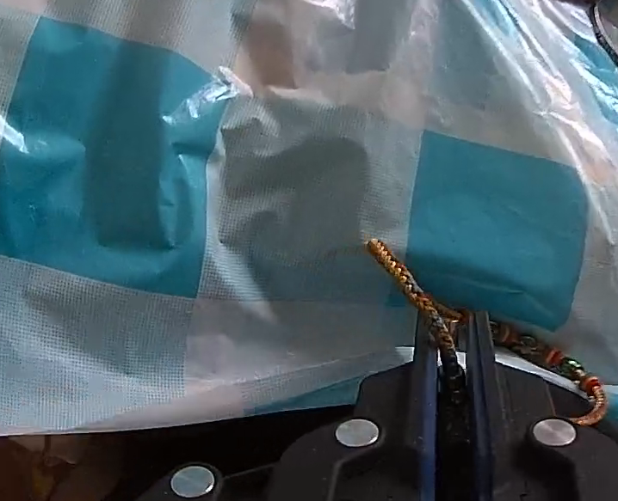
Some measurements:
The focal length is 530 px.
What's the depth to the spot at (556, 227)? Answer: 0.143 meters
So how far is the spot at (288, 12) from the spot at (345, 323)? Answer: 0.085 meters
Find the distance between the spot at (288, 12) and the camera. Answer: 0.133 meters
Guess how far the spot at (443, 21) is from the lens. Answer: 0.138 meters
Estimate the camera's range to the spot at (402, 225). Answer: 0.137 meters
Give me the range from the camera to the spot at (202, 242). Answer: 0.129 meters
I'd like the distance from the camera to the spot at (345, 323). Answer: 0.142 meters
